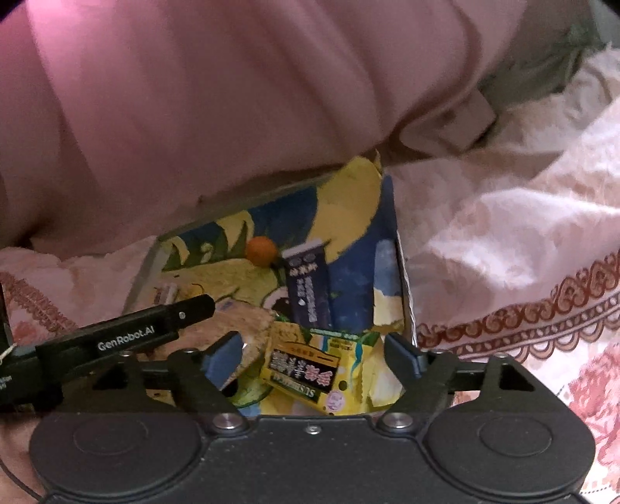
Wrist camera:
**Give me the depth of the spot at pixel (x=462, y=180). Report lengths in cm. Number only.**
30.8

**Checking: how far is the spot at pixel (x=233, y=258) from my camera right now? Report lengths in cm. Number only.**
35.5

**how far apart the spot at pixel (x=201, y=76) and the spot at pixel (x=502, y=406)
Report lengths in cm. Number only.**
56.8

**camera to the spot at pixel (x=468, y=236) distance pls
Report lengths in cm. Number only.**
18.7

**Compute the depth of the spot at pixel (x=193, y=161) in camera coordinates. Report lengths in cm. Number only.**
52.0

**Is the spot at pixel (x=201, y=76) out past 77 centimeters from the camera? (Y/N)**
N

